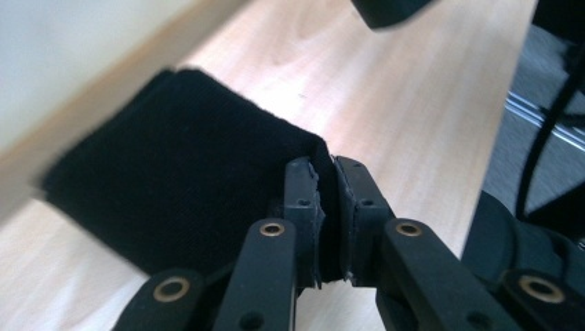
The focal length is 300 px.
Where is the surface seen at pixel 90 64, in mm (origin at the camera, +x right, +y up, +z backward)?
(-94, 47, -138)

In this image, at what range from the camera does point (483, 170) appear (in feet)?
0.553

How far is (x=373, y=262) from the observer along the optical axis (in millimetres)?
76

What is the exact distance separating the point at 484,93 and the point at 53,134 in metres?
0.246

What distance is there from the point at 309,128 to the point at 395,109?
0.055 metres

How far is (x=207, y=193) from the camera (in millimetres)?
100

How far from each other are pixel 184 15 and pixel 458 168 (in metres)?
0.184

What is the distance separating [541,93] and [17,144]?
1.453m

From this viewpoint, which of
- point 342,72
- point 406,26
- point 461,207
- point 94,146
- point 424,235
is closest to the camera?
point 424,235

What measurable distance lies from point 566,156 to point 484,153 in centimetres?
116.5

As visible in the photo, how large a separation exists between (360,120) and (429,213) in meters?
0.061

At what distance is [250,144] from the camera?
0.367 ft

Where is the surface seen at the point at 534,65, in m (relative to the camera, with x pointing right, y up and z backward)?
(0.950, 0.395, -1.167)

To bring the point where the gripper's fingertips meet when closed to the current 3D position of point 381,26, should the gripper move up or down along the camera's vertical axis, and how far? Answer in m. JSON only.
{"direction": "up", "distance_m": 0.049}

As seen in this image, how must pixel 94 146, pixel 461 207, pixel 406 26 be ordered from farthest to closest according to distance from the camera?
pixel 406 26, pixel 461 207, pixel 94 146

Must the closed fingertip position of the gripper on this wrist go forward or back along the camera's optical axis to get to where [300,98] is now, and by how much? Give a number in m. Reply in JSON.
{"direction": "forward", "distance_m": 0.055}

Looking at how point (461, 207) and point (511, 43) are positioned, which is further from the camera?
point (511, 43)

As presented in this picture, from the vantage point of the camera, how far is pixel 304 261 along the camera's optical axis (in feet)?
0.246

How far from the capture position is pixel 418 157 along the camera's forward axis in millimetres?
165

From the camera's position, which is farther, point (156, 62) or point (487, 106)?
point (487, 106)

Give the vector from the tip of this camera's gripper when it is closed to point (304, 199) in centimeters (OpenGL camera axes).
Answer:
(-0.7, -0.1, 3.4)

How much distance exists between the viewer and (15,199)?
0.408ft

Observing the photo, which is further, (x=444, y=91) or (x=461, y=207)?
(x=444, y=91)

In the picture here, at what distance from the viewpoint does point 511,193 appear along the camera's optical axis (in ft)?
2.974

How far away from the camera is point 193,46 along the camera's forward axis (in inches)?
6.78

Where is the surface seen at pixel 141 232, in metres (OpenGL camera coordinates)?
(-0.047, -0.021, -0.093)

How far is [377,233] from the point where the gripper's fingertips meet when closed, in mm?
41
